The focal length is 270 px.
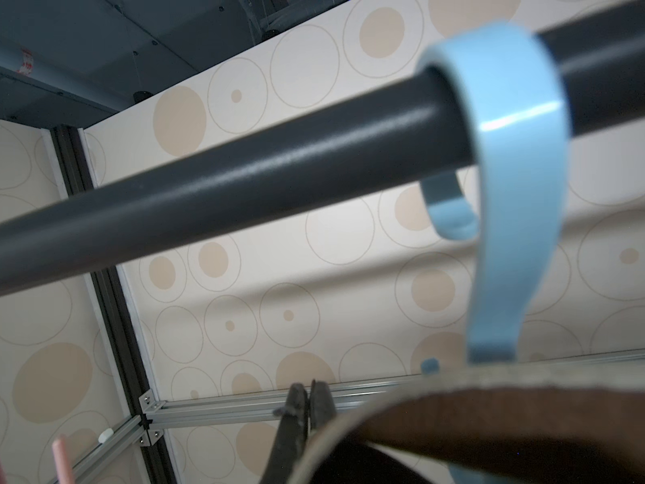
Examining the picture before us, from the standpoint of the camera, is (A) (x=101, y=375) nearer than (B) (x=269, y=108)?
No

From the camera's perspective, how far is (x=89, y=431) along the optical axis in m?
0.422

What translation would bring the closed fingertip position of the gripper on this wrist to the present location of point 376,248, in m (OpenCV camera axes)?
(0.082, -0.041, 0.304)

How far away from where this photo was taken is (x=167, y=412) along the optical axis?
0.481 m

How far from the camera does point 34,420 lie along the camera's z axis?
1.181 feet

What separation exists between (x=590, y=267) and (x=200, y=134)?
1.870 ft

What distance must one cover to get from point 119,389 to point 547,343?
694 mm

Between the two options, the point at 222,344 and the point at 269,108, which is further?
the point at 222,344

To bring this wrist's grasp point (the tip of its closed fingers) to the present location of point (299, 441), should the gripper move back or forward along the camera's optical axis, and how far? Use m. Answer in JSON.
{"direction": "back", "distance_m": 0.029}

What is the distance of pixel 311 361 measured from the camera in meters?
0.443

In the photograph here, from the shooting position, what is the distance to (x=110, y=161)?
469 mm

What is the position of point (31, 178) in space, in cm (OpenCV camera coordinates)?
(-47.4, -9.7, 41.4)

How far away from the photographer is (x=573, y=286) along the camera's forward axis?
1.187 ft

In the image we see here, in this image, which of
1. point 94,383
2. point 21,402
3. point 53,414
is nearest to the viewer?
point 21,402

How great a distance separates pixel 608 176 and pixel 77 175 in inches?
30.84

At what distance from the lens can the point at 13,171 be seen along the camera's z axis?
0.392 meters

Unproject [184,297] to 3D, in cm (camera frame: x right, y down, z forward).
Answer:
(-24.9, 9.2, 47.3)

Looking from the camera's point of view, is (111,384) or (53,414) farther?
(111,384)

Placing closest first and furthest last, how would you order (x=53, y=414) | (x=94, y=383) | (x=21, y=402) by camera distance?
(x=21, y=402), (x=53, y=414), (x=94, y=383)

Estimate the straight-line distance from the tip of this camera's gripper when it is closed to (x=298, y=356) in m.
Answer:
0.375

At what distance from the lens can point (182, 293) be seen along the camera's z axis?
1.550 feet

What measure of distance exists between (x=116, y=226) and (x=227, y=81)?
0.432m

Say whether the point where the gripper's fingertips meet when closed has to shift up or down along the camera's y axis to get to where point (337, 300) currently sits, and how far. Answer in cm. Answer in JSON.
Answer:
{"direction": "down", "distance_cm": 3.5}

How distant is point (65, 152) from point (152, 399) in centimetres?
45.1

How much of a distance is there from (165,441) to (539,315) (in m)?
0.670

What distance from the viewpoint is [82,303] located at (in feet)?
1.476

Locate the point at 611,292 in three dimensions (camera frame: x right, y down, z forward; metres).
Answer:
(0.357, 0.058, 0.355)
